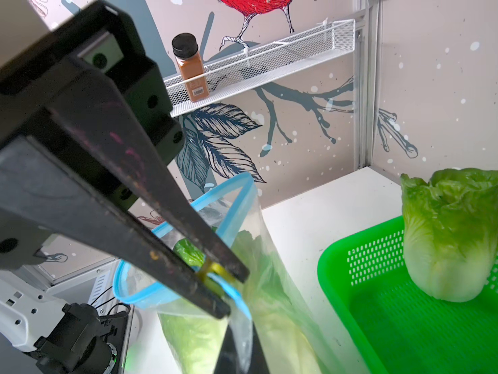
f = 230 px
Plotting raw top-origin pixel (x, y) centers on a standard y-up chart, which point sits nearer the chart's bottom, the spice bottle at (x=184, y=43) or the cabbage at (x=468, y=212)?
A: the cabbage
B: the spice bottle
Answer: B
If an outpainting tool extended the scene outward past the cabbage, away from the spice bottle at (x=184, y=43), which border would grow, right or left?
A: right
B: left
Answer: A
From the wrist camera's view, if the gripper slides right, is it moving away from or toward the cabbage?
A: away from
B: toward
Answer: B
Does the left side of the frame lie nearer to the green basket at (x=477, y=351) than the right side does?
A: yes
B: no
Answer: B
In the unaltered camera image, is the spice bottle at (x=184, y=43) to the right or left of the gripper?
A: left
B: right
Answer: A
